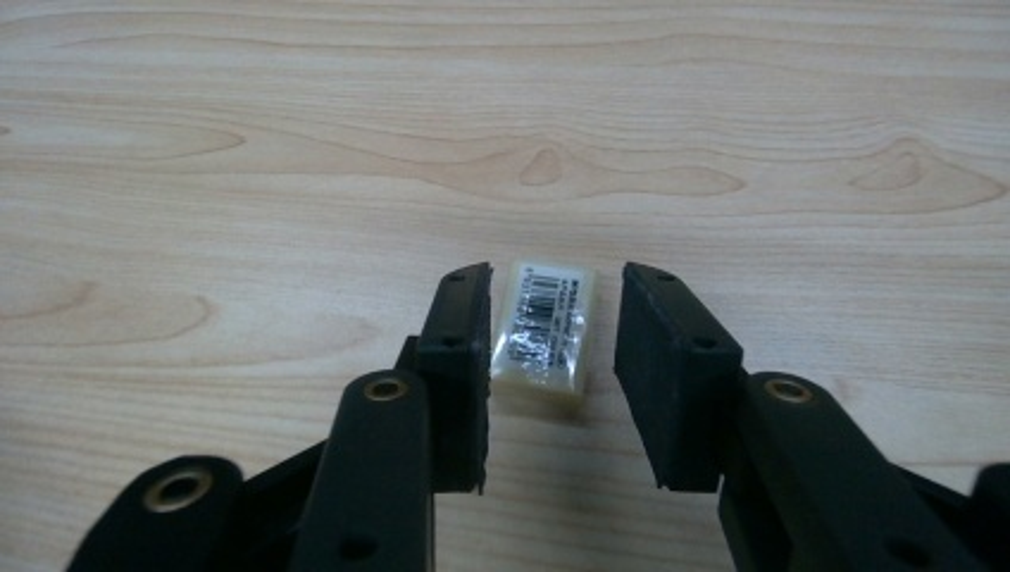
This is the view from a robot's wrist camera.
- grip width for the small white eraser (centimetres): 2
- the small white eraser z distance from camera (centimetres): 12
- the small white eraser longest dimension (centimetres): 3
